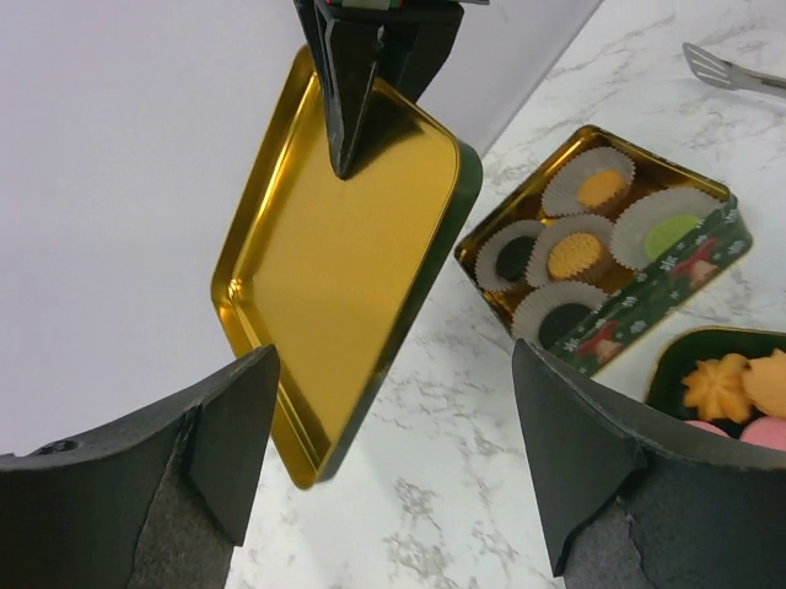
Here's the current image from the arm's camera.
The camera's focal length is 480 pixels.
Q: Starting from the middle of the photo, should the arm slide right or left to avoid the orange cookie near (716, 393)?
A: left
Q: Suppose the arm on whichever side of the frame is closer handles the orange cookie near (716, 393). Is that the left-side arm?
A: no
